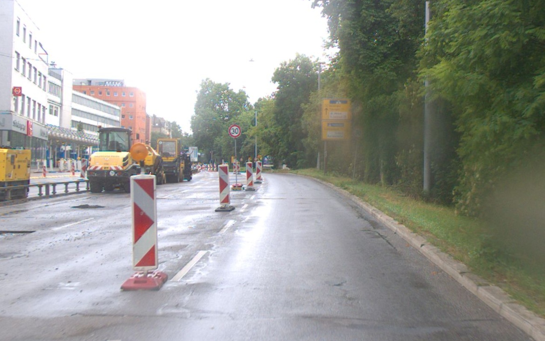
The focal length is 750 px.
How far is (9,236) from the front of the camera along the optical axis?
1411 cm

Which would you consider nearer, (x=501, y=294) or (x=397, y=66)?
(x=501, y=294)

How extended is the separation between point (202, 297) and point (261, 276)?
1559 millimetres

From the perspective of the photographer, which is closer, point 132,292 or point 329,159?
point 132,292

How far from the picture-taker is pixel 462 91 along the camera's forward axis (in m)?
11.7

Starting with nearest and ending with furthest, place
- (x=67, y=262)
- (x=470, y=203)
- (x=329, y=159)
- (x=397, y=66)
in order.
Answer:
(x=67, y=262), (x=470, y=203), (x=397, y=66), (x=329, y=159)

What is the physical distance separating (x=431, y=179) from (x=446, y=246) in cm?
2148

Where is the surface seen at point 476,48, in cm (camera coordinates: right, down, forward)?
(326, -186, 1174)

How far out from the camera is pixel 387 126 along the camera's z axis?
35865 millimetres

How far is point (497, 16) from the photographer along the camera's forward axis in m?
10.9

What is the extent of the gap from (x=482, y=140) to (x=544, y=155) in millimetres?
1741

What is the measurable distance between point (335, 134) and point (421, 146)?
81.0 feet

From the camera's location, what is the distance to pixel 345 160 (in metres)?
63.0

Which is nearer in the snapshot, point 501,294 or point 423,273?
point 501,294

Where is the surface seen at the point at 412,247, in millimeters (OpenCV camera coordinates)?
(2370, 1238, 12572)

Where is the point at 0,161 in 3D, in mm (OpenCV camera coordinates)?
(-8464, -257, 24008)

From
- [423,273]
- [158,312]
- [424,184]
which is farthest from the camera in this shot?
[424,184]

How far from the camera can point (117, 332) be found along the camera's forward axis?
21.1ft

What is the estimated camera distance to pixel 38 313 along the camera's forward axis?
7129 mm

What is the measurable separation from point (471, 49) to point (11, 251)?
26.1ft

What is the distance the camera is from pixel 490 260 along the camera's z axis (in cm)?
947

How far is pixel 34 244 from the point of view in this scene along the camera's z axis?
1286 centimetres

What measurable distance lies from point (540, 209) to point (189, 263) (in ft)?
36.5
